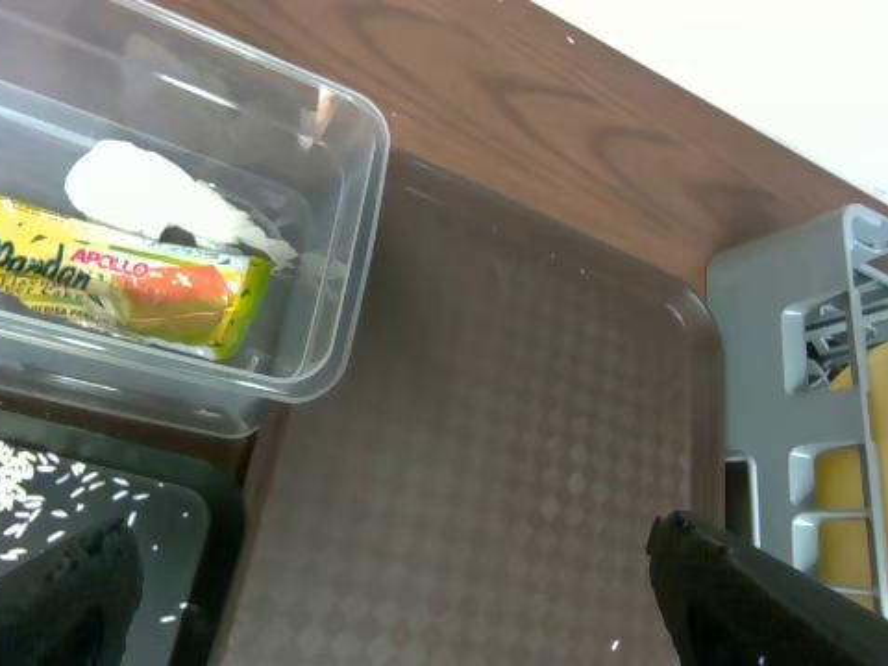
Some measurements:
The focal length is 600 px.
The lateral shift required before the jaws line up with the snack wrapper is 130 millimetres left.
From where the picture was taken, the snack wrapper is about 269 millimetres away.
